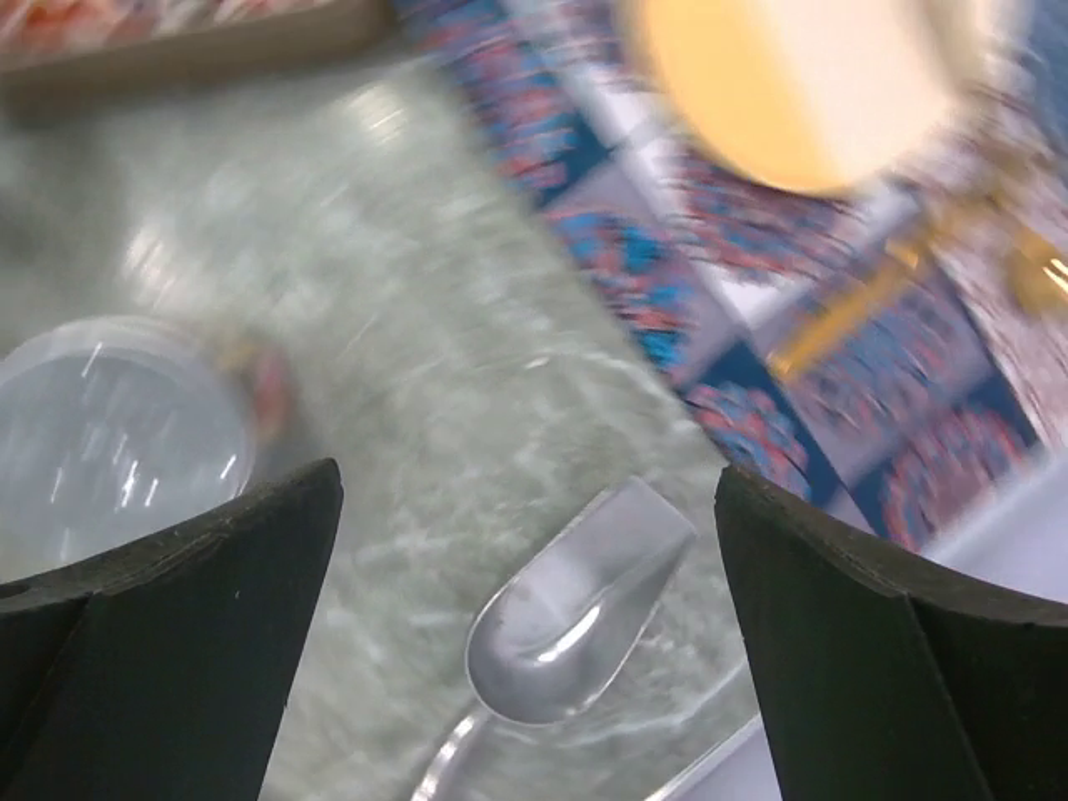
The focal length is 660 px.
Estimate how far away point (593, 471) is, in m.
0.359
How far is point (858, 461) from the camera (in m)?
0.382
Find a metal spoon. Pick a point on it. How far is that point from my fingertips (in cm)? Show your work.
Where the fingertips would meet: at (523, 478), depth ≈ 14.9 cm
Metal spoon: at (551, 641), depth ≈ 37.1 cm
Ahead = object depth − fingertip depth = 37.1 − 14.9 = 22.2 cm
Right of the fingertips ≈ 0.8 cm
Down from the fingertips ≈ 12.0 cm
Total distance = √(ahead² + right² + down²) = √(22.2² + 0.8² + 12.0²) = 25.2 cm
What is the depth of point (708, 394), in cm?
35.5
